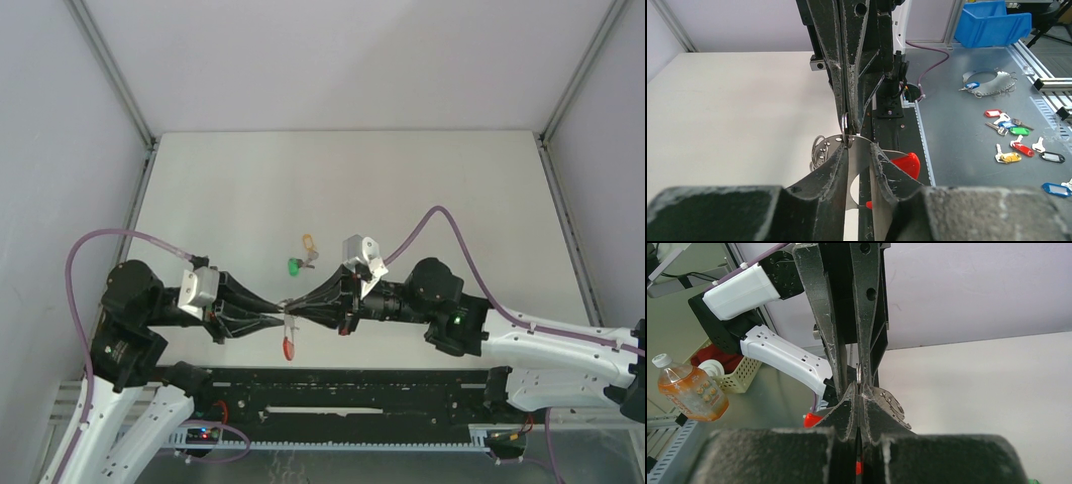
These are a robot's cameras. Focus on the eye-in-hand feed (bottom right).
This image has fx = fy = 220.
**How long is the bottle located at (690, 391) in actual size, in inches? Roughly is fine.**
8 in

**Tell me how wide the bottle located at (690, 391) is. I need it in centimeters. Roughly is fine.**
10 cm

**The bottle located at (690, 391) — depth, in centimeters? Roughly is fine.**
50 cm

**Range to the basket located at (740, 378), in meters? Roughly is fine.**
0.62 m

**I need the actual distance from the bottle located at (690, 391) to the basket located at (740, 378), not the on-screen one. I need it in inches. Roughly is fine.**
5 in

